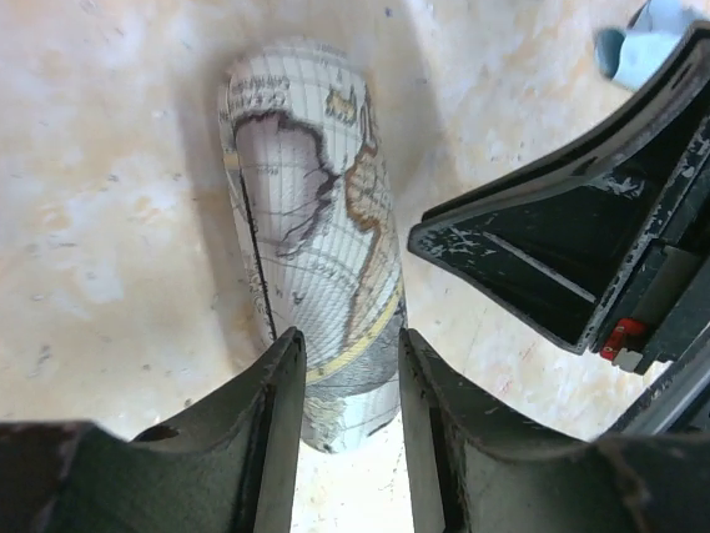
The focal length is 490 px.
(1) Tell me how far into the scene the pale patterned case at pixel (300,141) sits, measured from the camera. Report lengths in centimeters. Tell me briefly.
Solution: Measured from the camera, the pale patterned case at pixel (300,141) is 15.9 cm away.
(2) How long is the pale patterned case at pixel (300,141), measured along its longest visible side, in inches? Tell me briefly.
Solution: Along its longest axis, the pale patterned case at pixel (300,141) measures 5.8 in.
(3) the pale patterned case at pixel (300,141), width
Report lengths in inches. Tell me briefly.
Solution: The pale patterned case at pixel (300,141) has a width of 2.3 in.
